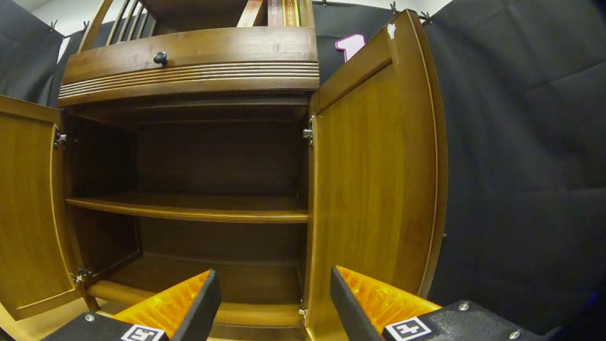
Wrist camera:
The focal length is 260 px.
Depth reading at the point at <138, 175>? -> 686 millimeters.
What is the distance between the camera and the point at <397, 7>? -> 1032 millimeters.
If I'm looking through this camera, how far away is the point at <375, 328>? -> 83 millimeters.
Which is the far one, the point at <327, 57> or the point at <238, 262>? -> The point at <327, 57>.
depth check: the point at <307, 94> vs the point at <406, 154>, which is farther -> The point at <307, 94>.
Let me check the distance from the point at <238, 262> to the point at <138, 175>. -> 473 millimeters.
Distance from the point at <327, 57> to the point at <307, 94>? -> 671 millimeters.
